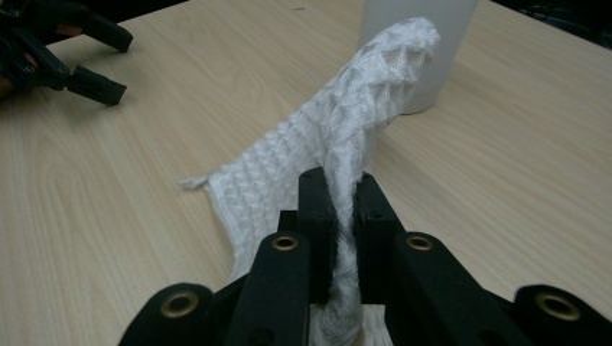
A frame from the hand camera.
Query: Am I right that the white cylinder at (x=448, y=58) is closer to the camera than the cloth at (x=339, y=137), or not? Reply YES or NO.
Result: NO
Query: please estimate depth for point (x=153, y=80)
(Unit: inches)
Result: Approx. 12.3 inches
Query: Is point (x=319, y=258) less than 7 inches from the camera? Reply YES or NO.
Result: YES
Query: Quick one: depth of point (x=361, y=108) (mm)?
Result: Approx. 102 millimetres
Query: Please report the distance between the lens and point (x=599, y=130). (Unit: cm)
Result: Approx. 27.3 centimetres
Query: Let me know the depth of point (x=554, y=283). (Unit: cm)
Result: Approx. 19.4 centimetres
